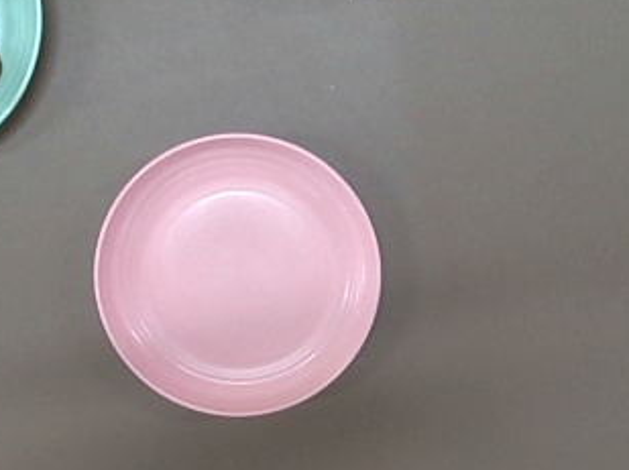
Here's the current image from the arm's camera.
Would the spot at pixel [229, 210] be more than 0.3 m from the camera in this shot? True or false?
true
Let me check the distance from the spot at pixel [58, 214] to the spot at pixel [296, 416]. Tell me briefly.
approx 0.226 m
What's the z-distance of the spot at pixel [206, 397] from the camera? Tell me briefly.
Close to 0.551 m.
how far away is the spot at pixel [296, 416] from the camera in this shot
Tell me briefly.
Roughly 0.578 m.
For this image, determine the depth of the spot at pixel [58, 214]. Tell me briefly.
Close to 0.552 m.
quick q: the spot at pixel [518, 9] under 0.9 m from the cam? True or false?
true
